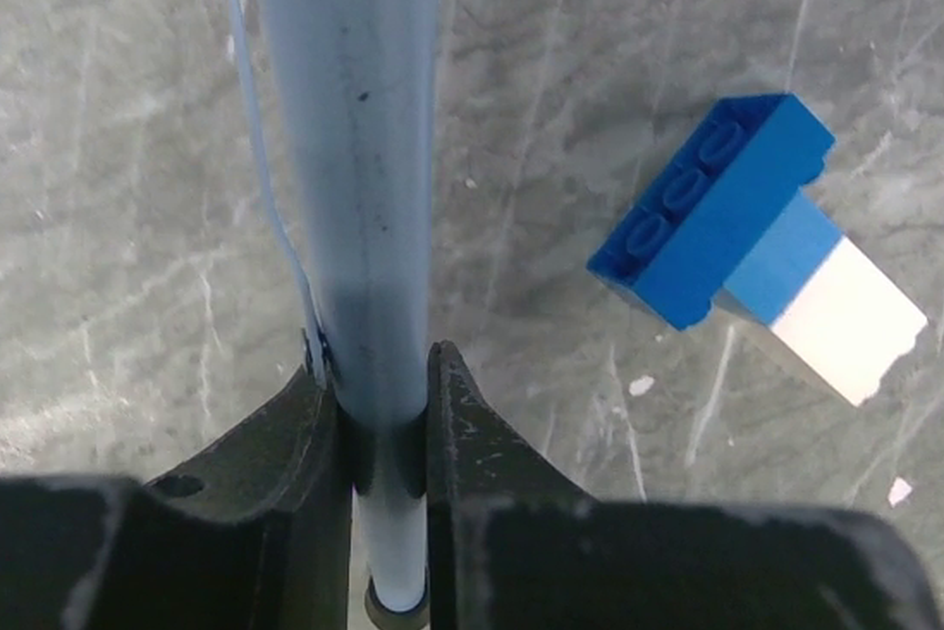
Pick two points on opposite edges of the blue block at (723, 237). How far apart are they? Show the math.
Real size ≈ 6.3 cm
Edges: (662, 315), (818, 121)
Size in pixels = √((818 - 662)² + (315 - 121)²) = 249 px
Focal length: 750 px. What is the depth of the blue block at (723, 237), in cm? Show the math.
Distance = focal length · real size / size in pixels = 750 · 6.3 / 249 = 19.0 cm
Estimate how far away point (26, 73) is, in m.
0.183
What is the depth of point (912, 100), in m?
0.227
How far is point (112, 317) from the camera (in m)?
0.196
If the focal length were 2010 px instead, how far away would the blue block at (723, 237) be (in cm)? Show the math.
Distance = focal length · real size / size in pixels = 2010 · 6.3 / 249 = 50.9 cm
